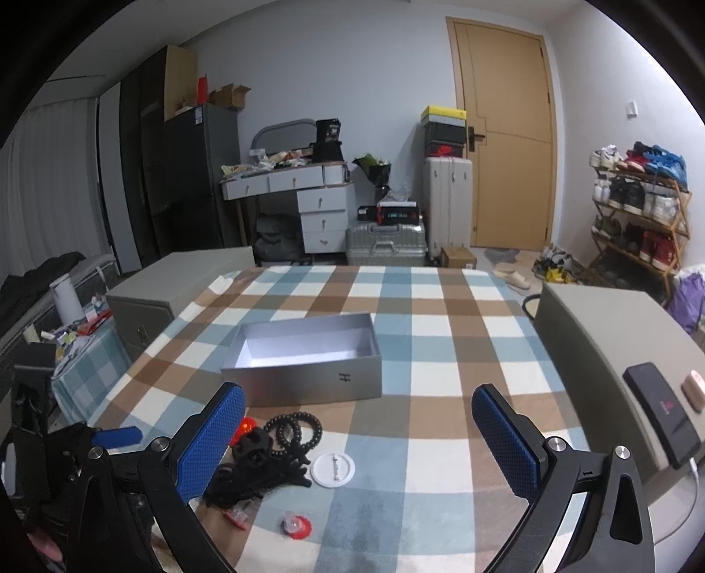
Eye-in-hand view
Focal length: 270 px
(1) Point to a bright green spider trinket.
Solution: Bright green spider trinket not visible.
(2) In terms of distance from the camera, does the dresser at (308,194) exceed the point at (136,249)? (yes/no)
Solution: No.
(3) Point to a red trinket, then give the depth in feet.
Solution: (296,526), 0.6 feet
